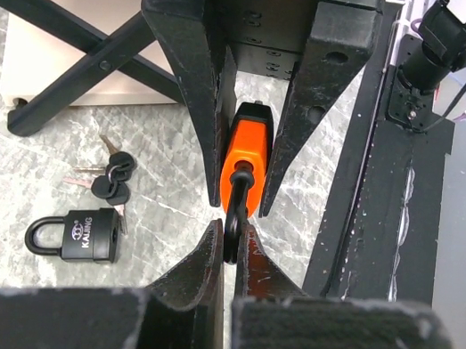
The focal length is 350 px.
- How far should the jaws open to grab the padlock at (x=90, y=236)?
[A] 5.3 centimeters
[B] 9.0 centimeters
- [A]
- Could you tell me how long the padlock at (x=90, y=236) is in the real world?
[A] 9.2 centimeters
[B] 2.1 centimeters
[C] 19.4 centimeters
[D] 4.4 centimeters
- [A]
